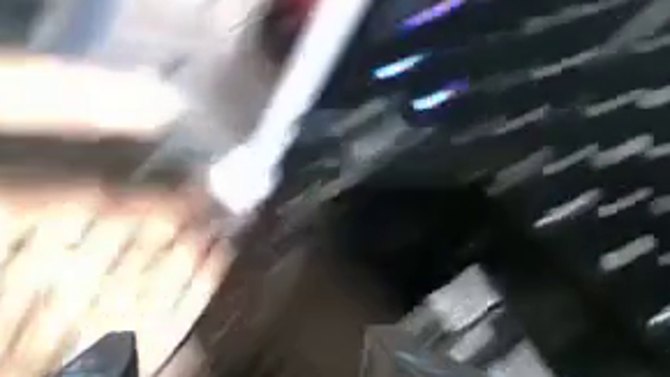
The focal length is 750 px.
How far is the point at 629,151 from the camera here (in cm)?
29.6

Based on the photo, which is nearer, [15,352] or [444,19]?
[444,19]

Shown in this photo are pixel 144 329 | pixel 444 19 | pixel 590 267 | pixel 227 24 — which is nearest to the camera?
pixel 590 267

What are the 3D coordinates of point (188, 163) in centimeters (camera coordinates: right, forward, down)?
(-13.9, 69.9, -2.4)

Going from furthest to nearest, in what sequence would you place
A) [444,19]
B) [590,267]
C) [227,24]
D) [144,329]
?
[227,24]
[144,329]
[444,19]
[590,267]

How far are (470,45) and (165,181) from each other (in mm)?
393

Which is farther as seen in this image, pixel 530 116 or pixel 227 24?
pixel 227 24

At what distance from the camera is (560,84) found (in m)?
0.313

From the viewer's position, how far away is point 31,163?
1.921 ft

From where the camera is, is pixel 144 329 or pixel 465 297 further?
pixel 144 329

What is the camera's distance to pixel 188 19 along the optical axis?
288.2 centimetres

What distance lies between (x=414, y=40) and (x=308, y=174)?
0.280 ft

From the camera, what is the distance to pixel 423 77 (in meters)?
0.350

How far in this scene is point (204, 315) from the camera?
0.462 m

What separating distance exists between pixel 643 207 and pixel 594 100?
4.3cm

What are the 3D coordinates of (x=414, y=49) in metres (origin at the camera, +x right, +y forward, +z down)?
(0.033, 0.353, -0.061)

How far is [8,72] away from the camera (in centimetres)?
69.0

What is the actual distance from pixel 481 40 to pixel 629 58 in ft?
0.193

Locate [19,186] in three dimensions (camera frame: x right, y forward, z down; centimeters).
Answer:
(-25.4, 57.0, -0.3)

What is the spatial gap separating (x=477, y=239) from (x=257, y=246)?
14.2 centimetres

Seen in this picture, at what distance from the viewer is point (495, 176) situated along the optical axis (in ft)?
1.078

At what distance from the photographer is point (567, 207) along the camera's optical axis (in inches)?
12.20

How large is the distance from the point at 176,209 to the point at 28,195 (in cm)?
13.5
